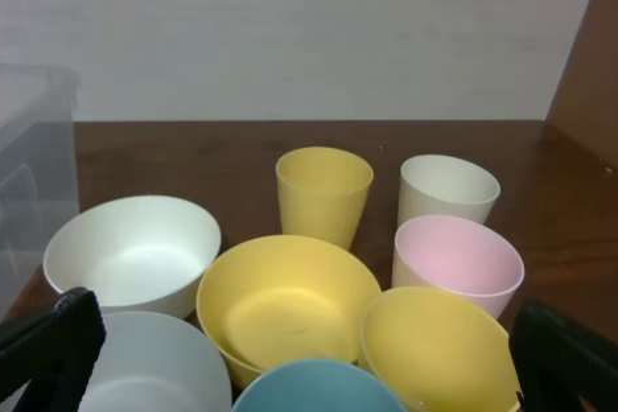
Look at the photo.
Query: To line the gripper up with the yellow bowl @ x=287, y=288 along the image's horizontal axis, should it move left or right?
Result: left
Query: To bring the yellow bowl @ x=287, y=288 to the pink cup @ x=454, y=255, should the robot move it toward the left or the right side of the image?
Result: right
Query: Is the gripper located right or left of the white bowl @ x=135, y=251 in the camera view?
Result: right
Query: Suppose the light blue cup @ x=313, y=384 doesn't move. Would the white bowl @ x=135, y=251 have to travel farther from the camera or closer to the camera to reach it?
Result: closer
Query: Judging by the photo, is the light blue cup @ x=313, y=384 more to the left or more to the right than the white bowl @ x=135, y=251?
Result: right
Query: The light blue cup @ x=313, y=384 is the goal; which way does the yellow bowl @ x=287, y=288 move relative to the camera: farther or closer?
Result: closer
